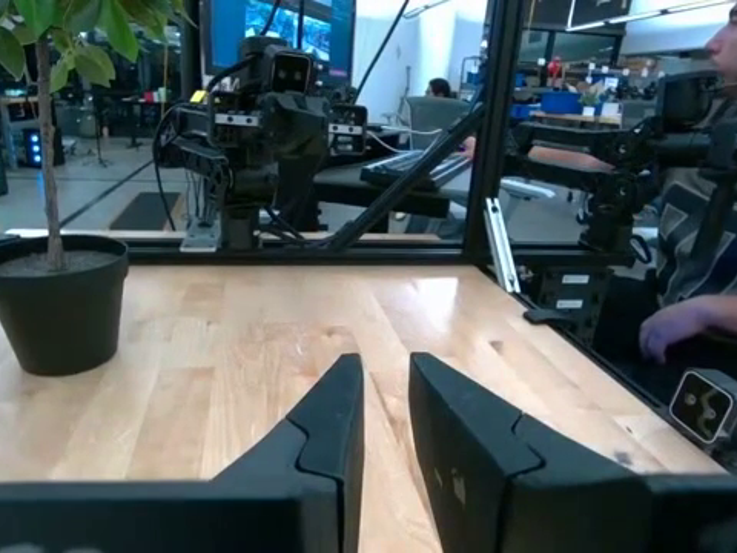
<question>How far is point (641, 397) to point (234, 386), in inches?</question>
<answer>14.1</answer>
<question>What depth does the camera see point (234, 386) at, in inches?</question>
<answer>16.4</answer>
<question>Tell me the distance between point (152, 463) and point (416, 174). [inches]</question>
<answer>21.4</answer>
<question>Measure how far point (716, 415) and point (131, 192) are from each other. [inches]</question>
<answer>195.7</answer>
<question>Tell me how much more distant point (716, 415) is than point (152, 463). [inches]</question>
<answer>2.2</answer>
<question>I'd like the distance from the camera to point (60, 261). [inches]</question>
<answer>16.1</answer>
